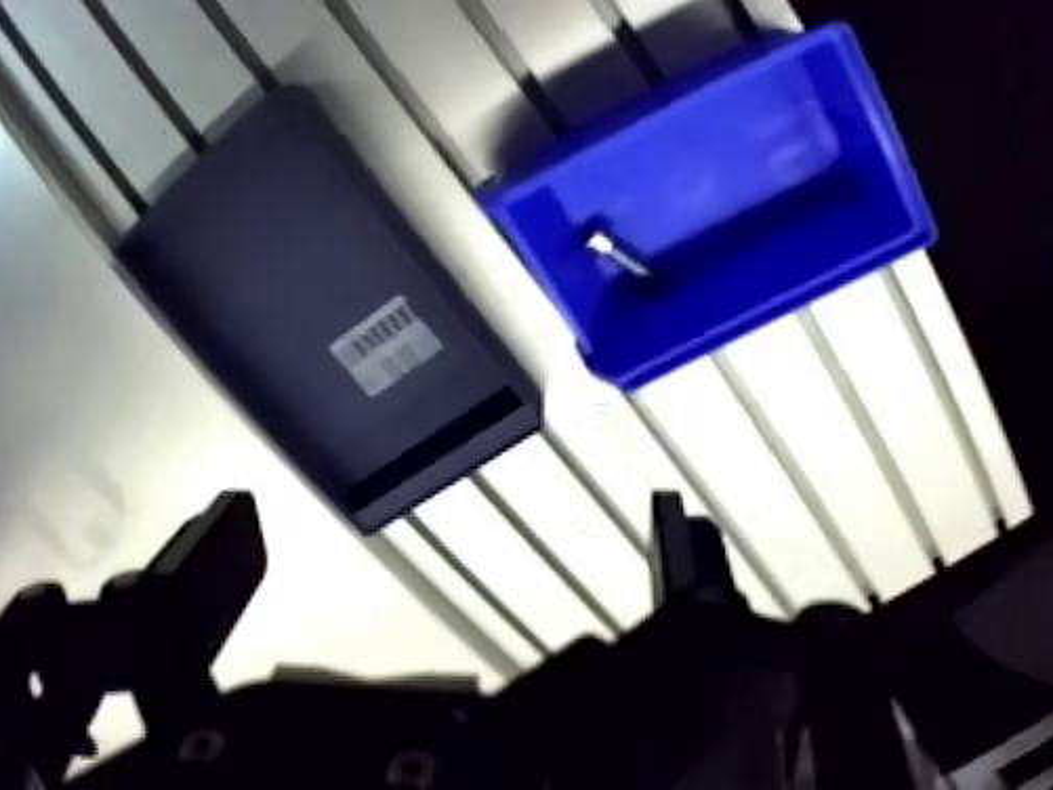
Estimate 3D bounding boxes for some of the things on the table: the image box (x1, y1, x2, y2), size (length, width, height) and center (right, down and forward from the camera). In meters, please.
1. blue plastic bin: [479, 25, 935, 391], [0.167, 0.106, 0.074], [0.077, -0.088, 0.341] m

